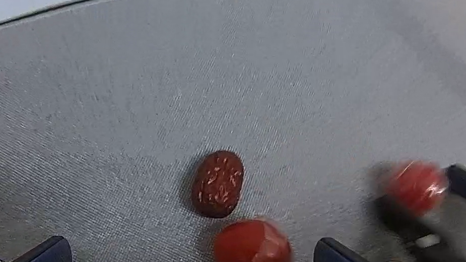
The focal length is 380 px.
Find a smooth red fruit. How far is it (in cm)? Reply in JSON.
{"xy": [252, 251], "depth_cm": 14.7}
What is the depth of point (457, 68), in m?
0.241
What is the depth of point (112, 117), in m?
0.185
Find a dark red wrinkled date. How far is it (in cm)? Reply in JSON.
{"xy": [218, 184], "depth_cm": 16.6}
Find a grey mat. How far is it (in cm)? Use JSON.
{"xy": [55, 126], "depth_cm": 17.8}
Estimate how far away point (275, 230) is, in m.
0.157
